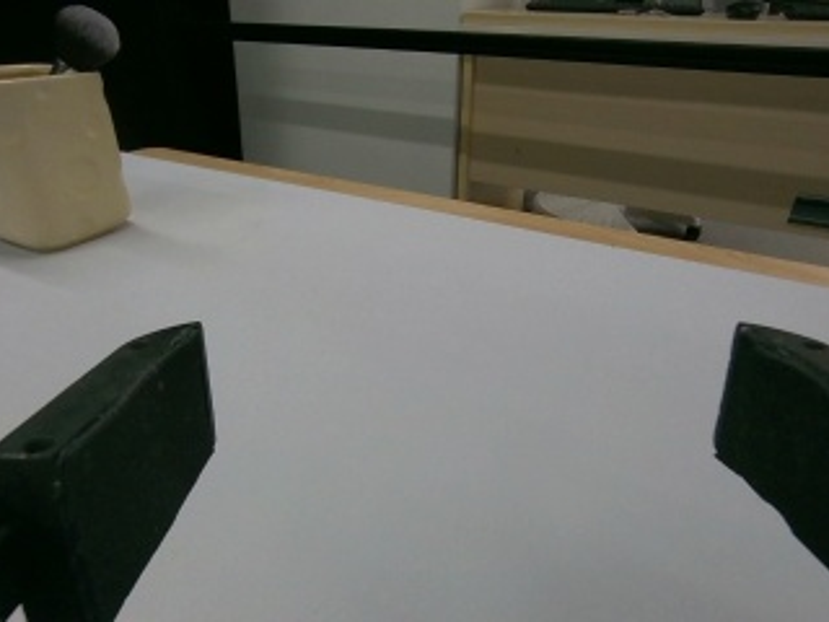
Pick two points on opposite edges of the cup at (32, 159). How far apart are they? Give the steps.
Real size ≈ 13.6 cm
Edge pixels: (7, 64), (56, 247)
Apparent size = √((56 - 7)² + (247 - 64)²) = 189 px
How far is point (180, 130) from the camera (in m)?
1.383
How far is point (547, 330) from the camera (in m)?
0.308
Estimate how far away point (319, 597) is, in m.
0.169
